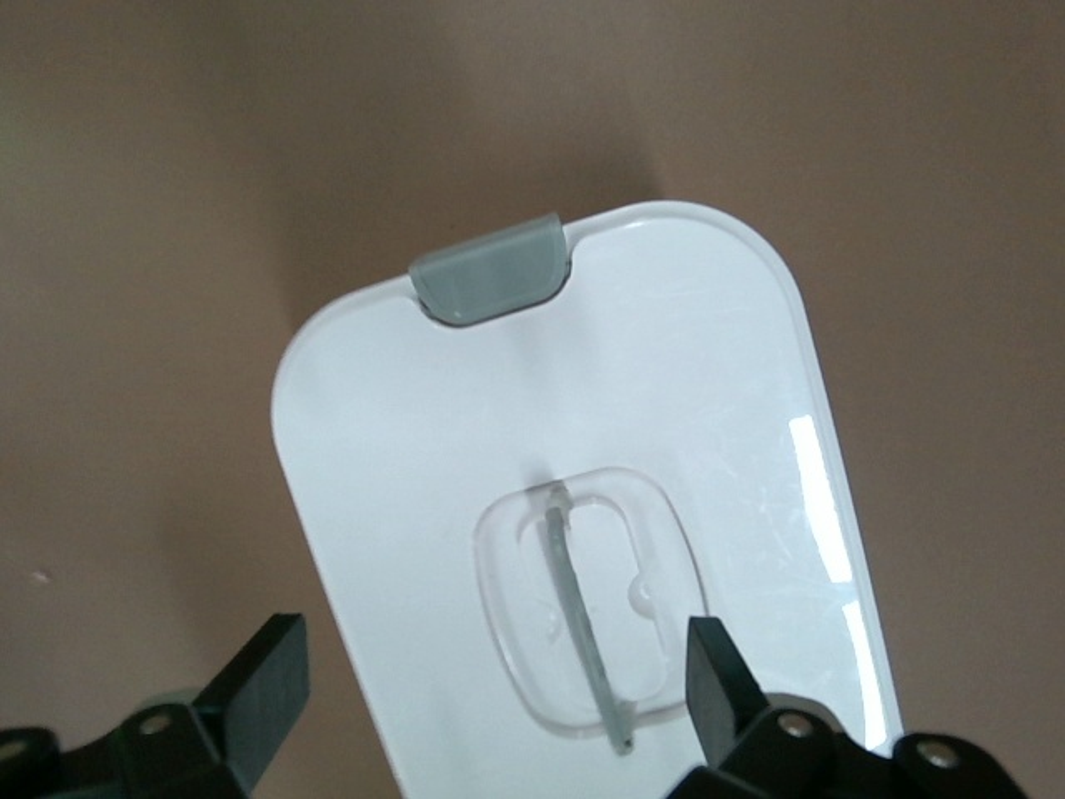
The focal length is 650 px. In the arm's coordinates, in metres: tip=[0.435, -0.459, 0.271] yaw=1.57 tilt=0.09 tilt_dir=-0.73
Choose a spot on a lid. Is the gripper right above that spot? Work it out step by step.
Lid: pixel (568, 475)
Spot straight below the gripper: (531, 505)
Error right in the image ≈ 0.016 m
Error up in the image ≈ 0.014 m
Image right, in the arm's axes = (cos(yaw), sin(yaw)) = (cos(1.57), sin(1.57)) = (0.001, 1.000)
Image up, in the arm's axes = (-sin(yaw), cos(yaw)) = (-1.000, 0.001)
Move = error right · image right + error up · image up = 0.016 · (0.001, 1.000) + 0.014 · (-1.000, 0.001) = (-0.014, 0.016) m
Goal = tip + move = (0.435, -0.459) + (-0.014, 0.016) = (0.421, -0.443) m
Distance to move = √((-0.014)² + 0.016²) = 0.021 m
Lined up (within 0.02 m)? 0.021 ≥ 0.02, so no
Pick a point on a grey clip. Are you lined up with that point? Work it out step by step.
Grey clip: pixel (508, 270)
Spot straight below the gripper: (531, 505)
Error right in the image ≈ -0.007 m
Error up in the image ≈ 0.101 m
Image right, in the arm's axes = (cos(yaw), sin(yaw)) = (cos(1.57), sin(1.57)) = (0.001, 1.000)
Image up, in the arm's axes = (-sin(yaw), cos(yaw)) = (-1.000, 0.001)
Move = error right · image right + error up · image up = -0.007 · (0.001, 1.000) + 0.101 · (-1.000, 0.001) = (-0.101, -0.007) m
Goal = tip + move = (0.435, -0.459) + (-0.101, -0.007) = (0.334, -0.466) m
Distance to move = √((-0.101)² + (-0.007)²) = 0.101 m
Lined up (within 0.02 m)? 0.101 ≥ 0.02, so no
